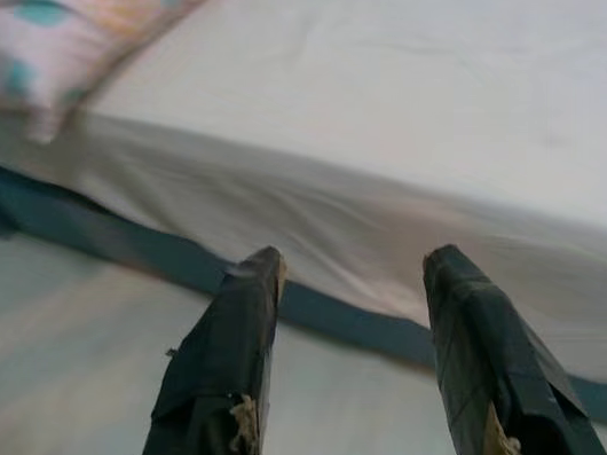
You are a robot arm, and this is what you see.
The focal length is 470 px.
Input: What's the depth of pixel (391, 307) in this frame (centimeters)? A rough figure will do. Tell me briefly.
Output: Relative to the camera, pixel (391, 307) sits at a depth of 62 cm.
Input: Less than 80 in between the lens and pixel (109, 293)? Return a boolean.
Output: True
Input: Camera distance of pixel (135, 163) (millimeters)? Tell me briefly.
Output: The z-distance from the camera to pixel (135, 163) is 605 mm.
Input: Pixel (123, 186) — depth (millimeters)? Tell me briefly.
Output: Relative to the camera, pixel (123, 186) sits at a depth of 656 mm.
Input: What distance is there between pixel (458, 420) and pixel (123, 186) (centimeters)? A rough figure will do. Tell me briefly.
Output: Pixel (458, 420) and pixel (123, 186) sit about 65 cm from each other.
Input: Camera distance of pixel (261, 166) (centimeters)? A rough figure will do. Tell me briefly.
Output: Along the camera's viewing axis, pixel (261, 166) is 53 cm out.
